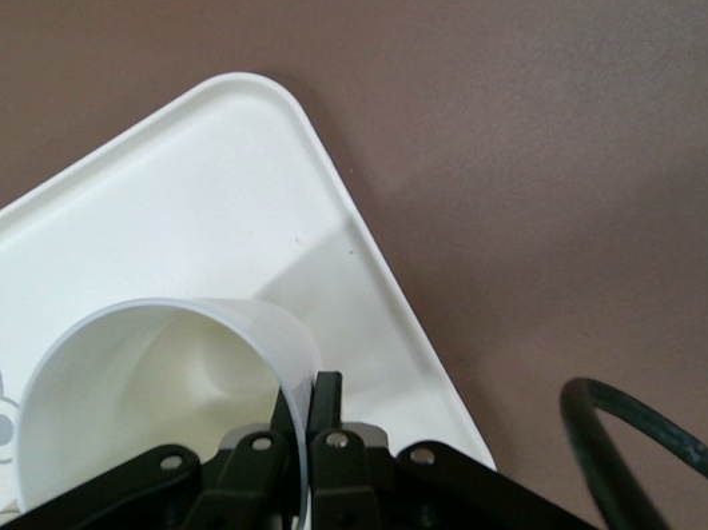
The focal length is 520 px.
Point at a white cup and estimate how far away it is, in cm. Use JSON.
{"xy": [150, 373], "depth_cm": 19.7}
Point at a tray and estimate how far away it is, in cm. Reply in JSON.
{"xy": [218, 196], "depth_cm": 22.9}
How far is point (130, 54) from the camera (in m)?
0.238
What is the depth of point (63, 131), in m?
0.242
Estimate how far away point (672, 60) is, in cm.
20.6
